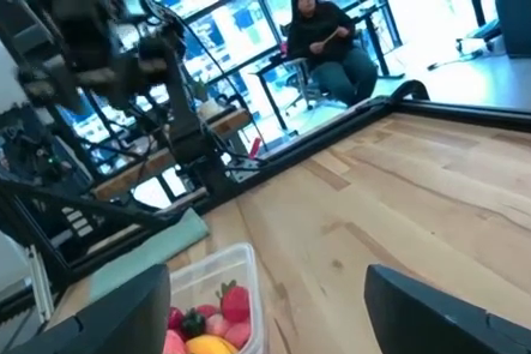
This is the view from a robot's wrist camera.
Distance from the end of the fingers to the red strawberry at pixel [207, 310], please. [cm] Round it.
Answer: ~30 centimeters
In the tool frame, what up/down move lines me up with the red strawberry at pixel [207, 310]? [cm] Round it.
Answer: down by 18 centimeters
